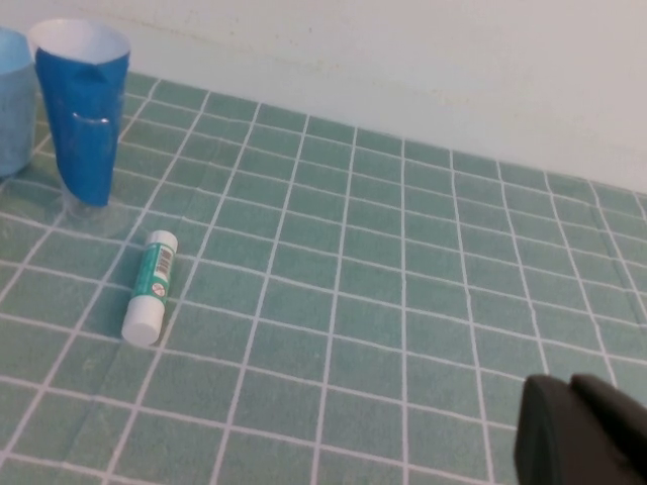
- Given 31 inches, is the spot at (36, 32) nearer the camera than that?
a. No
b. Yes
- b
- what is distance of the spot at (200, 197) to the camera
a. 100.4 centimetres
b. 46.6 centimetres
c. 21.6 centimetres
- b
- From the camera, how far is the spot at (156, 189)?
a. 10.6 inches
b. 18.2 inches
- b
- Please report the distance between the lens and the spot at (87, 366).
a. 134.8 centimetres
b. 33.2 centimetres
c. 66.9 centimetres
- b
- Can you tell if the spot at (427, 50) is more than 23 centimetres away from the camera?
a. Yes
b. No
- a
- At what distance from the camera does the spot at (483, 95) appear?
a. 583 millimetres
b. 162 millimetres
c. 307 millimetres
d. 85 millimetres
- a
